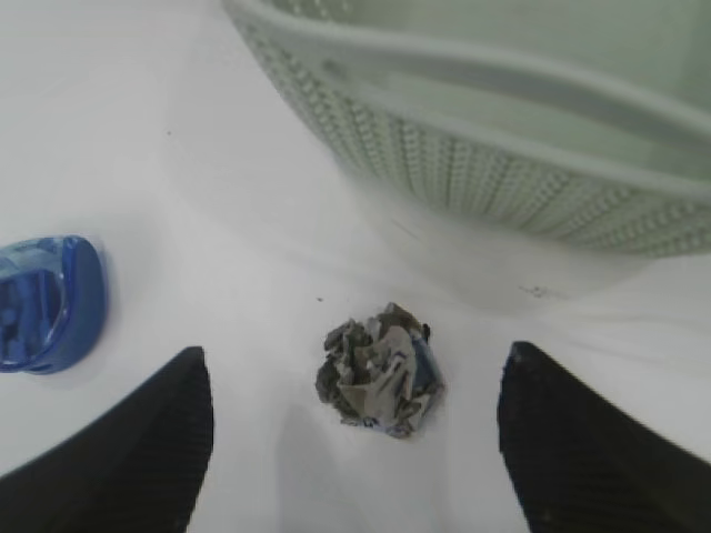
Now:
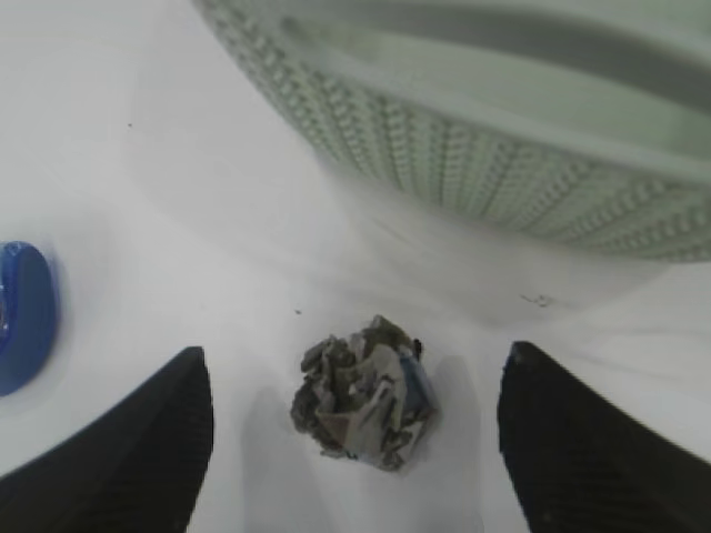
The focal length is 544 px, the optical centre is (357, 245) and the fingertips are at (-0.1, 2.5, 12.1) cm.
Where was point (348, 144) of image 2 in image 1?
[368, 154]
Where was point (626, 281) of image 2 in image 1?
[613, 275]
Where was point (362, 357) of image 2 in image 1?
[377, 338]
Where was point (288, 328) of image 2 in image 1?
[312, 313]
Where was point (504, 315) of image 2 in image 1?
[503, 304]
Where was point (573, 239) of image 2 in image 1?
[564, 236]
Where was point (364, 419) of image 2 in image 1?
[380, 388]
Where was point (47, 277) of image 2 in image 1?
[98, 267]
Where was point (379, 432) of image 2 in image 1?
[393, 401]
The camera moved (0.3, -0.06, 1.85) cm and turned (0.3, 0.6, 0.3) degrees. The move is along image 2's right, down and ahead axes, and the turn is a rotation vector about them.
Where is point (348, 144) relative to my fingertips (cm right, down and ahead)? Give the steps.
Same point in image 1: (368, 154)
Lens distortion: small
Without the rotation = (368, 154) rotated by (-0.3, -0.6, -0.3) degrees = (362, 157)
Shift in x = 362 - 348 = 14 px
Pixels from centre = 362 - 357 = 5 px
Depth = (focal length * move right - pixels from centre * move ahead) / shift = (544 * 0.3 - 5 * 1.85) / 14 = (163.2 - 9.25) / 14 = 153.95 / 14 = 11.0 cm
Right of the camera = (x - centre x) * depth / focal length = (348 - 357) * 11.0 / 544 = -0.2 cm
Down from the camera = (y - centre y) * depth / focal length = (144 - 245) * 11.0 / 544 = -2.0 cm
Offset = (right, down, depth) - fingertips = (-0.2, -2.0, 11.0) - (-0.1, 2.5, 12.1) = (-0.1, -4.5, -1.1) cm
Is that point where the fingertips would close? no
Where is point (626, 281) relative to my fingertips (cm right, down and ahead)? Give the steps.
Same point in image 1: (613, 275)
Lens distortion: small
Without the rotation = (613, 275) rotated by (-0.3, -0.6, -0.3) degrees = (606, 276)
Shift in x = 606 - 626 = -20 px
Pixels from centre = 606 - 357 = 249 px
Depth = (focal length * move right - pixels from centre * move ahead) / shift = (544 * 0.3 - 249 * 1.85) / (-20) = (163.2 - 460.65) / (-20) = -297.45 / (-20) = 14.9 cm
Right of the camera = (x - centre x) * depth / focal length = (626 - 357) * 14.9 / 544 = 7.4 cm
Down from the camera = (y - centre y) * depth / focal length = (281 - 245) * 14.9 / 544 = 1.0 cm
Offset = (right, down, depth) - fingertips = (7.4, 1.0, 14.9) - (-0.1, 2.5, 12.1) = (7.5, -1.5, 2.8) cm
Is that point where the fingertips would close? no
